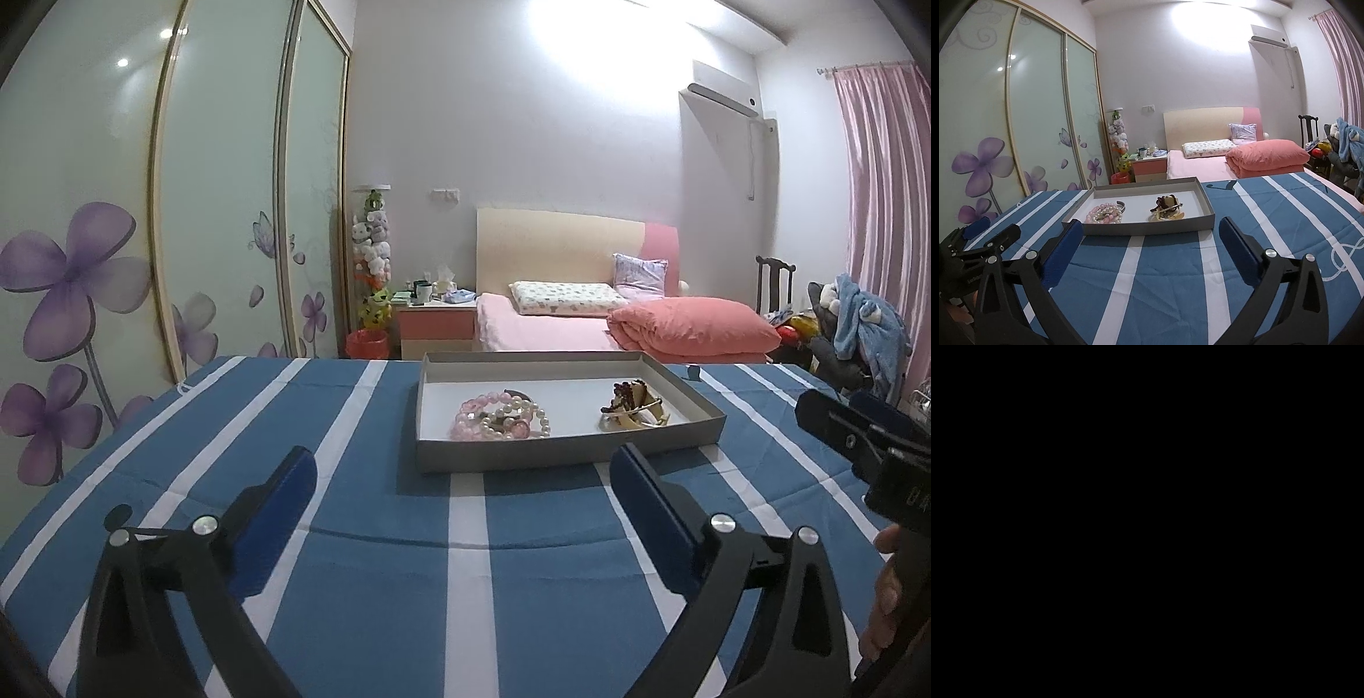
Query: how about the shallow grey tray seen at 1149,228, is it farther than 0.6 m from the camera
[1] Yes
[2] No
Result: 2
Query: Estimate depth: the spot at pixel 1092,107.
[1] 1.25 m
[2] 1.99 m
[3] 0.49 m
[4] 0.78 m
Result: 2
Query: Find which of the spot at pixel 1027,84 and the spot at pixel 1090,52 lies farther from the camera.
[1] the spot at pixel 1027,84
[2] the spot at pixel 1090,52
Result: 2
Query: Estimate the camera's range to the spot at pixel 1119,295.
[1] 0.18 m
[2] 0.10 m
[3] 0.53 m
[4] 0.31 m
Result: 1
Query: How far into the scene is the spot at pixel 1222,57, counting from the camera?
[1] 2.90 m
[2] 7.40 m
[3] 1.81 m
[4] 4.63 m
Result: 3
Query: Range to the spot at pixel 1110,96?
[1] 5.84 m
[2] 3.59 m
[3] 2.21 m
Result: 3
Query: How far from the camera would you say the spot at pixel 1125,115 is?
[1] 10.02 m
[2] 4.77 m
[3] 1.08 m
[4] 2.27 m
Result: 4
